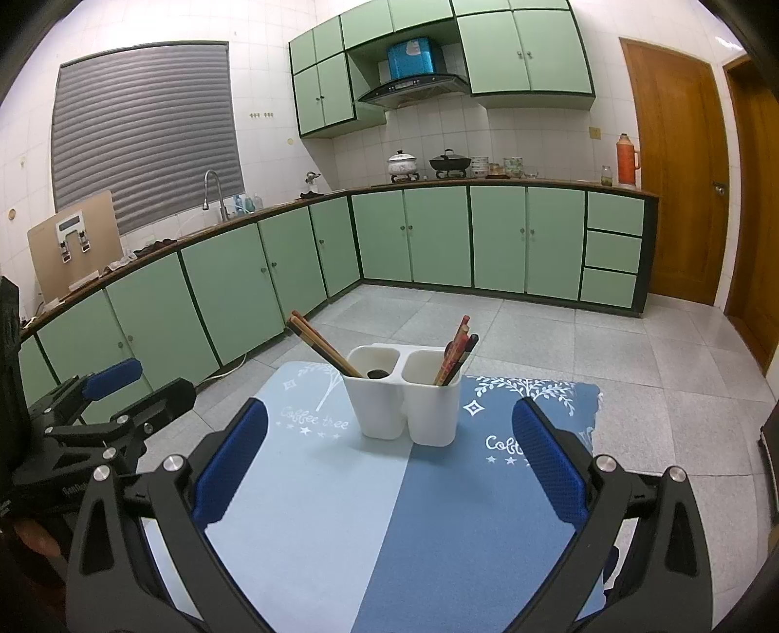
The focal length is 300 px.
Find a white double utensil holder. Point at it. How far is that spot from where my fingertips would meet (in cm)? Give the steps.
Where the fingertips would meet: pixel (393, 401), depth ≈ 12.9 cm
White double utensil holder: pixel (396, 400), depth ≈ 37.0 cm
Ahead = object depth - fingertip depth = 37.0 - 12.9 = 24.1 cm
Right of the fingertips ≈ 0.6 cm
Down from the fingertips ≈ 6.8 cm
Straight-line distance = √(ahead² + right² + down²) = √(24.1² + 0.6² + 6.8²) = 25.0 cm
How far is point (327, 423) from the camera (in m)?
0.455
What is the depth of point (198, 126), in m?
1.453
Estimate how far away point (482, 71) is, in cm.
130.7
